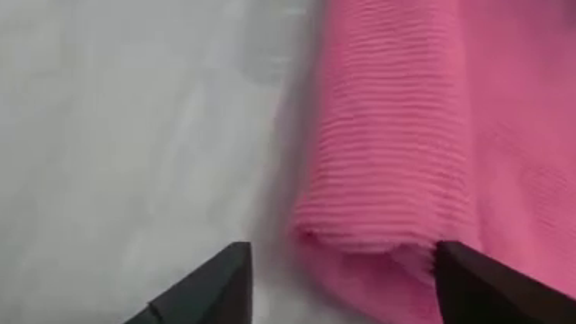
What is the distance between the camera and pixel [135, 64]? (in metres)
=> About 0.122m
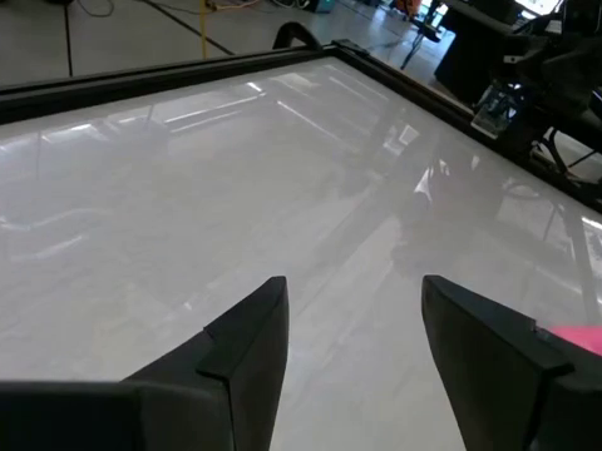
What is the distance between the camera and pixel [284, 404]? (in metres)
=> About 0.239m
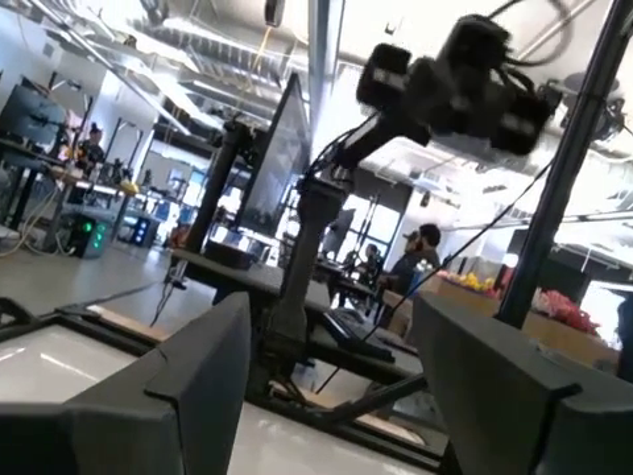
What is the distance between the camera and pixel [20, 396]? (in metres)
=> About 0.499m
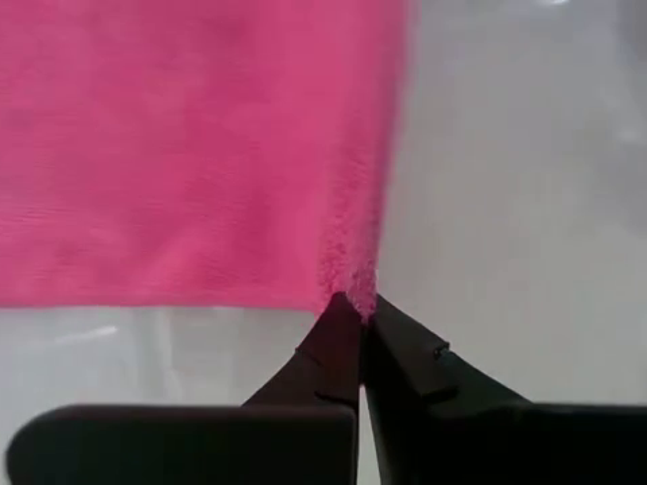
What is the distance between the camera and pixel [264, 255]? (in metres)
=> About 0.212m
